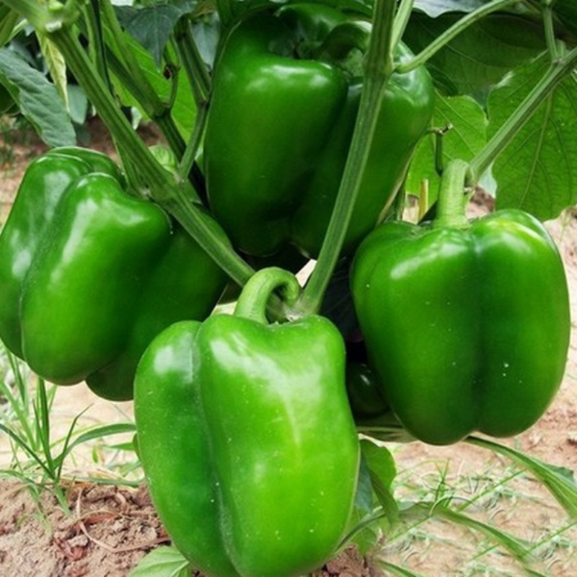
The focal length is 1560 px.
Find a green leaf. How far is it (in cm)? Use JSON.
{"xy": [476, 50], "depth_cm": 73.0}
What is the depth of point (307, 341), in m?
0.598
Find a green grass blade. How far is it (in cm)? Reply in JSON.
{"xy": [486, 531], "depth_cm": 84.9}
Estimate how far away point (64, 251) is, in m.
0.649
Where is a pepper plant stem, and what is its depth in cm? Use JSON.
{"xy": [148, 163], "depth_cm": 63.2}
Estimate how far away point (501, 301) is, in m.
0.631
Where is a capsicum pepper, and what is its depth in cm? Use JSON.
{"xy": [464, 319], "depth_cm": 63.3}
